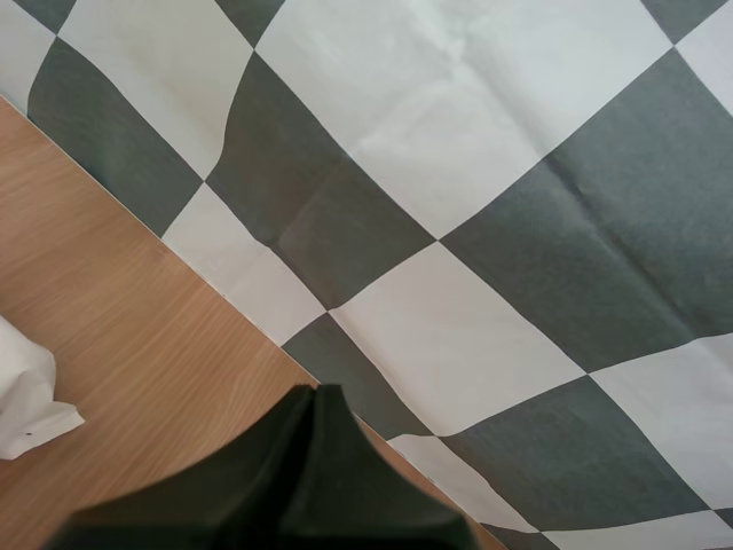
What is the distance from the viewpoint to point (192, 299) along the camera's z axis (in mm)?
416

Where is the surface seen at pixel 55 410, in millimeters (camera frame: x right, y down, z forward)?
(-194, 81, 272)

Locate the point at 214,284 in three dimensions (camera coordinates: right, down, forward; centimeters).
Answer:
(-15.2, 0.5, 43.5)

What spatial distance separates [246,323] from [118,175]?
18.0 centimetres

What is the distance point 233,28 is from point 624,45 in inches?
8.37

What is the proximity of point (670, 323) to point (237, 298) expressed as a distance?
35.8cm

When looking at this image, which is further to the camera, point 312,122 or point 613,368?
point 613,368

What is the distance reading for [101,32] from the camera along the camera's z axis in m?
0.338

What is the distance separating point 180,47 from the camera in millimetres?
300

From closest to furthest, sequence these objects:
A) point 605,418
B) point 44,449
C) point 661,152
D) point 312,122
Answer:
point 661,152 → point 312,122 → point 44,449 → point 605,418

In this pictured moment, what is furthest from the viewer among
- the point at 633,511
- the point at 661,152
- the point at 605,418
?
the point at 633,511

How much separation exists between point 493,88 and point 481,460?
0.331 meters

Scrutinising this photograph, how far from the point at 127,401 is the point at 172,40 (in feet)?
0.868

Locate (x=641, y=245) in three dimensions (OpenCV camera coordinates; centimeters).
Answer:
(15.6, -1.9, 25.2)

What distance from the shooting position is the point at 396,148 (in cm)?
26.1

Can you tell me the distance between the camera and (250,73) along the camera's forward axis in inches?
10.67

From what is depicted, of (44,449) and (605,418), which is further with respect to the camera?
(605,418)

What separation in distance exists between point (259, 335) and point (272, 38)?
0.922ft

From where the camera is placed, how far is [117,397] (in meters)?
0.334

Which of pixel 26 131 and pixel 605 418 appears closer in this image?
pixel 605 418

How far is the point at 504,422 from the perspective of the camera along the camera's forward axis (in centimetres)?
37.8

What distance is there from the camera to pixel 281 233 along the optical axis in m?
0.366

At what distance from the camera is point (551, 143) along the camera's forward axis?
0.240m
